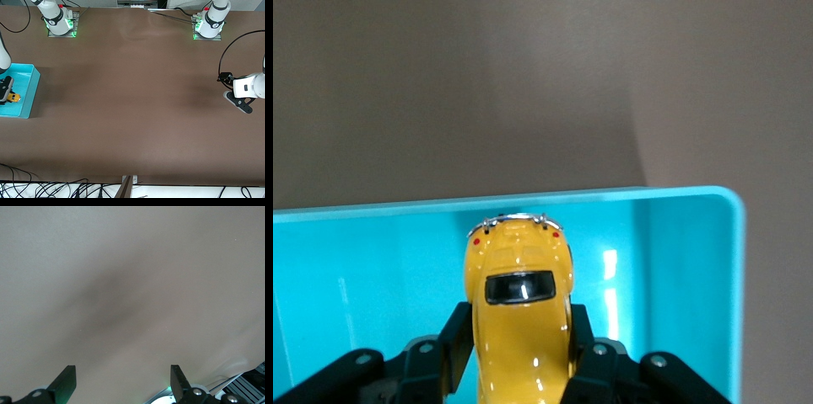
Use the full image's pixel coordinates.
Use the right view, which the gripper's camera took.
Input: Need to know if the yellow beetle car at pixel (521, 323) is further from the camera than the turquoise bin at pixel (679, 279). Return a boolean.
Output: False
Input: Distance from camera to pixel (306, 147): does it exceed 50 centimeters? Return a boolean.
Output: False
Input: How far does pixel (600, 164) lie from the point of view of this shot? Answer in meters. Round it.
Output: 0.25 meters
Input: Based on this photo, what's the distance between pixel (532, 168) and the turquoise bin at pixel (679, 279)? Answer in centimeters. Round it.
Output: 13 centimeters
